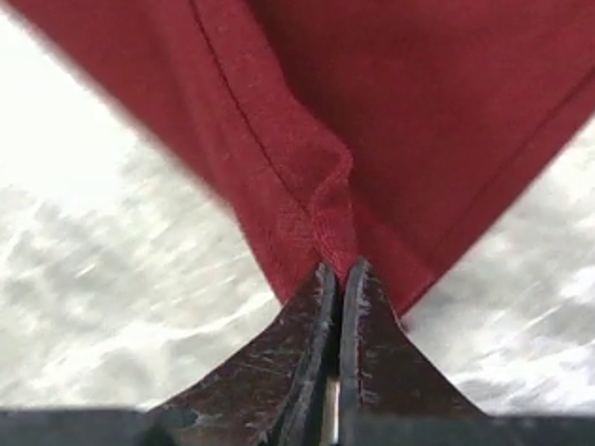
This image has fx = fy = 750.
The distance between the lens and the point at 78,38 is 9.6 in.
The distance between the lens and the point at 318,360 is 3.9 in.
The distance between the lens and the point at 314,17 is 9.3 in.
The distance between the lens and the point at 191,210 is 9.8 in.
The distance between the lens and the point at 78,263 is 10.1 in.
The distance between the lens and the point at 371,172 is 9.4 in.
